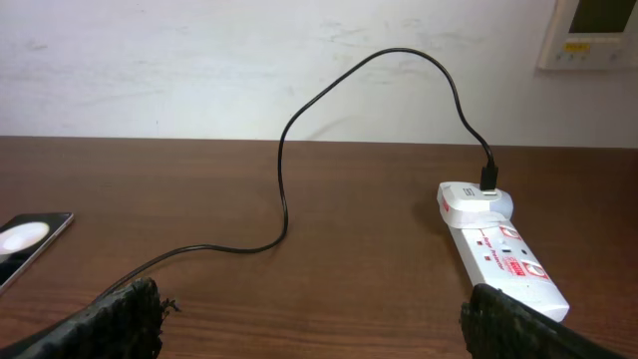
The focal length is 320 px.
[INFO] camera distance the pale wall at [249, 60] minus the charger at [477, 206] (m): 0.223
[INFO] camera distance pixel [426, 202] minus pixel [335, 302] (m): 0.142
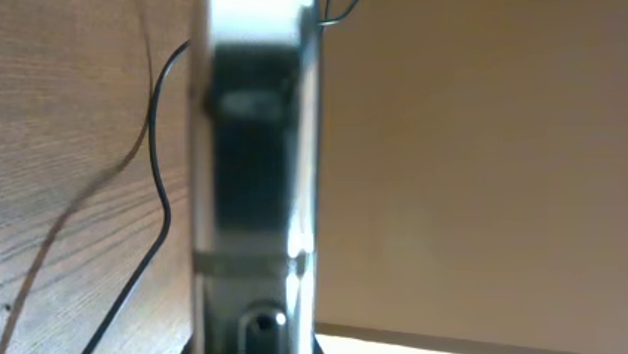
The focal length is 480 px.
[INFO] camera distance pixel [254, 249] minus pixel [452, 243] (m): -0.890
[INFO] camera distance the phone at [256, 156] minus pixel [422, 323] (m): -0.929
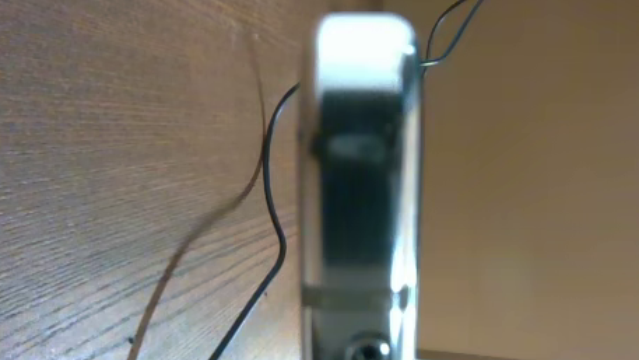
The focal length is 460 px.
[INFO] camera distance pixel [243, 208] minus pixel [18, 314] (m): 0.165
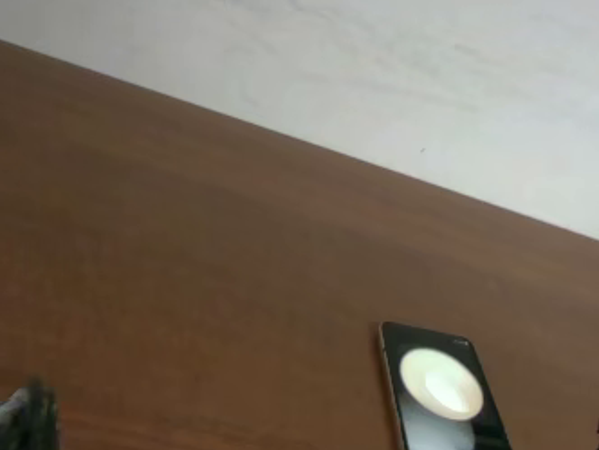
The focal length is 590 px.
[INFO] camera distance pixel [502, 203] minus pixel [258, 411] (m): 0.333
